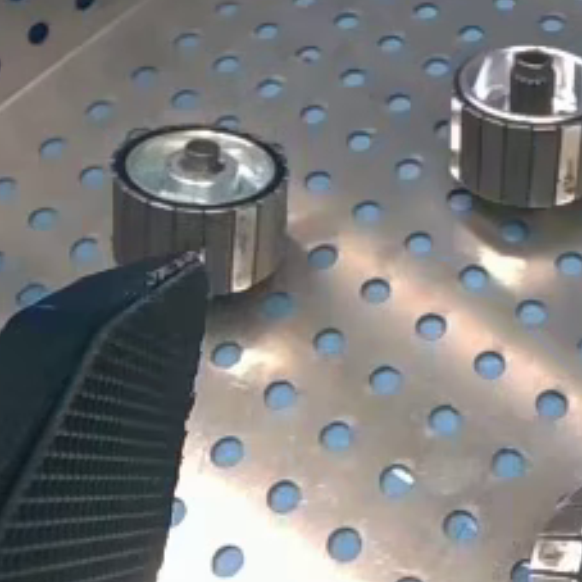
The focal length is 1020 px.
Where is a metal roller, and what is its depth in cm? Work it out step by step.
Pixel: (198, 188)
Edges: (114, 210), (285, 210)
Span in the image = 285 - 114 = 171 px
Actual span: about 3.7 cm
Depth = focal length * actual span / span in the image = 1020 * 3.7 / 171 = 22.1 cm
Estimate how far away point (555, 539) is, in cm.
17.4
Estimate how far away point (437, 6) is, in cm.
30.3
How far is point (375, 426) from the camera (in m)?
0.215
